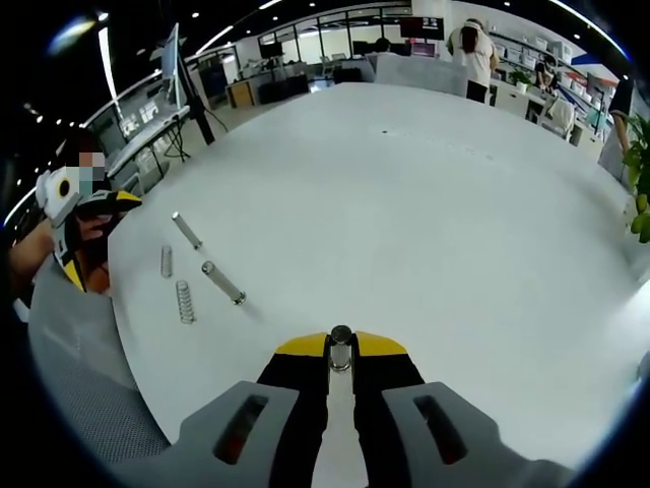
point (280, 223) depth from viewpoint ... 259 millimetres
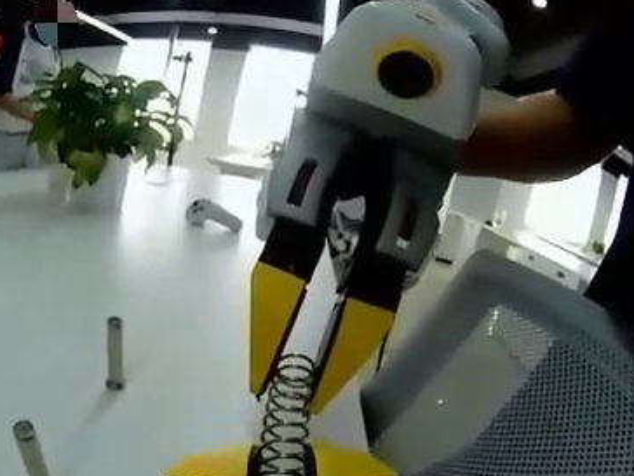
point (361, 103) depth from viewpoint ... 151 millimetres
